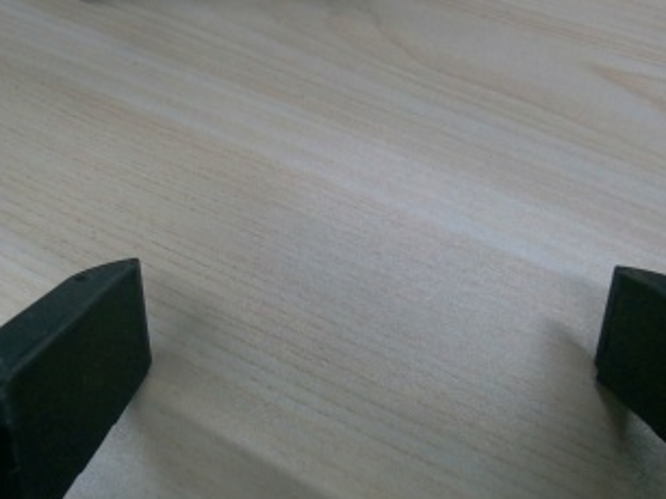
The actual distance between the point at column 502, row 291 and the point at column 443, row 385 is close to 2.0 cm.
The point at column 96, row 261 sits 8.3 cm from the camera.
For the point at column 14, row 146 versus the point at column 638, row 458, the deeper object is the point at column 14, row 146.
